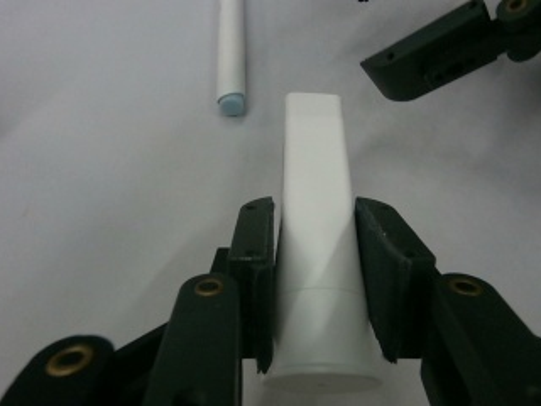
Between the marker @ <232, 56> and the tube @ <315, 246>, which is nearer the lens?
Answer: tube
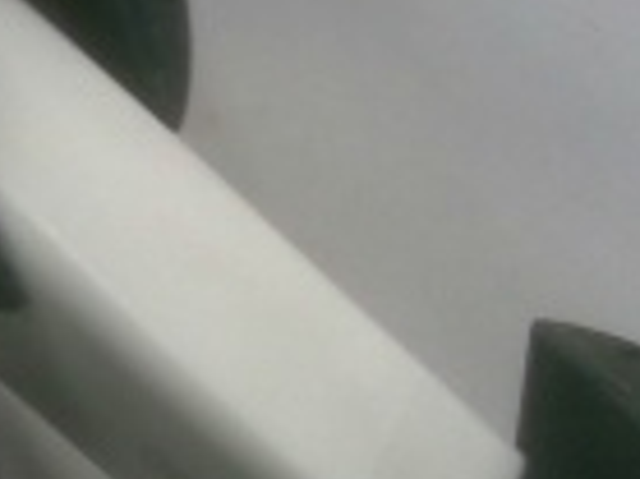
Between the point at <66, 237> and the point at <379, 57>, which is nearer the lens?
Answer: point at <66, 237>
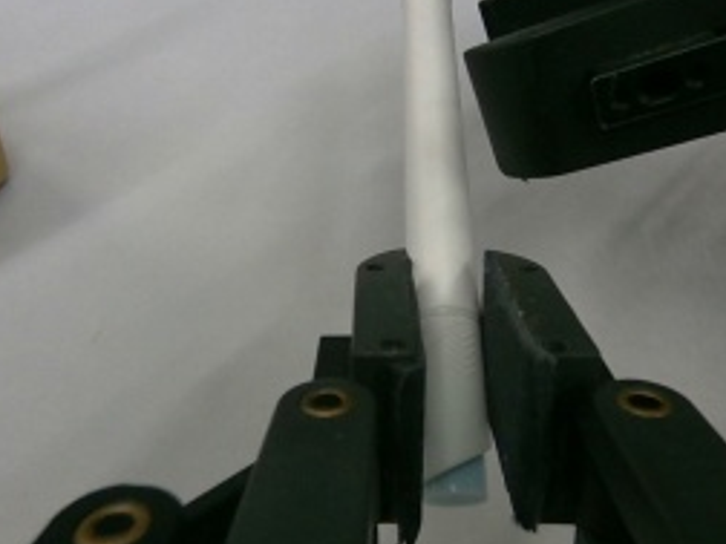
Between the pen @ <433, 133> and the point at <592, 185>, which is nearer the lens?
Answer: pen @ <433, 133>
